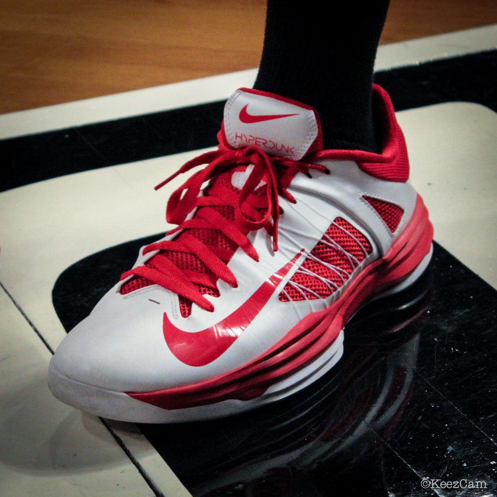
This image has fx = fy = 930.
3D distance between the nike logo at <223, 329> and the red shoelace at <213, 219>: 6.9 cm.
distance between pixel <123, 371> and the basketball shoe at <251, 270>: 9.4 cm.
viewer distance to the red shoelace at <213, 219>: 55.6 cm.
range to the red accent trim at <308, 327>: 55.1 cm.
the basketball shoe at <251, 270> distance from lens: 54.3 cm.
real distance the red accent trim at <308, 327> to pixel <310, 379>: 3.2 cm.
viewer distance to the nike logo at <223, 329>: 52.9 cm.
